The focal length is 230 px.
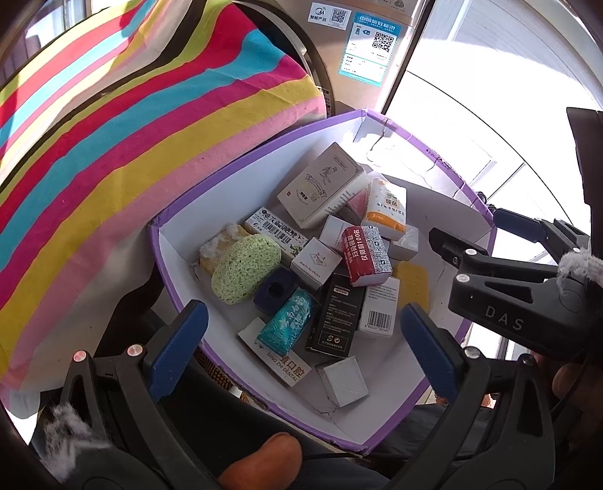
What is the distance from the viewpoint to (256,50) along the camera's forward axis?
0.759 ft

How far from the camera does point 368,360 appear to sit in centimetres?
23.6

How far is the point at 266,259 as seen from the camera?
23.4cm

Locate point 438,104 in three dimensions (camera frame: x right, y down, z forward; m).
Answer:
(0.203, -0.202, 0.263)

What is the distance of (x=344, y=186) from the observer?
254mm

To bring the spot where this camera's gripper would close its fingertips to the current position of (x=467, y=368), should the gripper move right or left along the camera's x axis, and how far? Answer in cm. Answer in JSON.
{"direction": "right", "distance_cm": 5.7}

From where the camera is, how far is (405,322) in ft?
0.32

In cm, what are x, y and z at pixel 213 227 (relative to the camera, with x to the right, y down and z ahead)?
(-10.2, -1.4, 25.3)

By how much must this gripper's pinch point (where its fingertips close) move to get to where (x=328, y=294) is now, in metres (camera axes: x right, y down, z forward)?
(0.027, 0.022, 0.108)

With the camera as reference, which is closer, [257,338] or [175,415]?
[175,415]

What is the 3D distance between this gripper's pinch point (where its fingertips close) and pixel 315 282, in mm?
111

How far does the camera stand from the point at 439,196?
29.3 cm

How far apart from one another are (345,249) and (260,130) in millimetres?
149

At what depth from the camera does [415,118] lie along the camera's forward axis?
301 mm

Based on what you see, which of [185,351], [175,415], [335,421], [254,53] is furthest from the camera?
[254,53]

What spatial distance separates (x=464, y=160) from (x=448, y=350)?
14.43 inches

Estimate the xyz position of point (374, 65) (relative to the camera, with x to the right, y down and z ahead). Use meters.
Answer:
(0.103, -0.254, 0.257)

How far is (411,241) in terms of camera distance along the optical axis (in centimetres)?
29.5

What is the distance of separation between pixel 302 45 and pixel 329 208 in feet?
0.81

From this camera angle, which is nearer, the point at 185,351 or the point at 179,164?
the point at 185,351

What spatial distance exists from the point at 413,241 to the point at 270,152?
218 millimetres

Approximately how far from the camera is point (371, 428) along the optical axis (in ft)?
0.45

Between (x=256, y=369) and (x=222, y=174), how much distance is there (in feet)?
0.60

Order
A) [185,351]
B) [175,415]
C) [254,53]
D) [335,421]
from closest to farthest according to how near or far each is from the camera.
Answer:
[185,351] → [175,415] → [335,421] → [254,53]

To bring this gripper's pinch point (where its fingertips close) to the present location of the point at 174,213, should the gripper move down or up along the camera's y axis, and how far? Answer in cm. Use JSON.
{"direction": "up", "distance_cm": 5.8}

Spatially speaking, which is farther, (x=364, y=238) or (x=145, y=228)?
(x=364, y=238)
